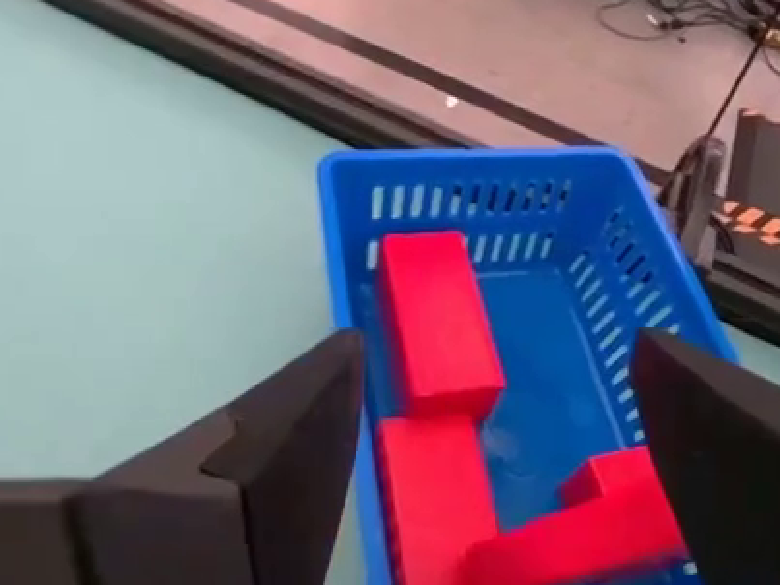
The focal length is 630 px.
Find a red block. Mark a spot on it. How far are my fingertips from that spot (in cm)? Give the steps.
Where the fingertips would meet: pixel (496, 351), depth ≈ 10.9 cm
Red block: pixel (448, 369), depth ≈ 18.5 cm
Ahead = object depth - fingertip depth = 18.5 - 10.9 = 7.6 cm
Right of the fingertips ≈ -0.7 cm
Down from the fingertips ≈ 1.8 cm
Distance = √(ahead² + right² + down²) = √(7.6² + (-0.7)² + 1.8²) = 7.8 cm
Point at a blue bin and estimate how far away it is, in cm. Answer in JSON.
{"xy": [585, 277], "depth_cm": 24.3}
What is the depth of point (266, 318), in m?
0.220
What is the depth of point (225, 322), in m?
0.217
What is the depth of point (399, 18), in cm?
188.6
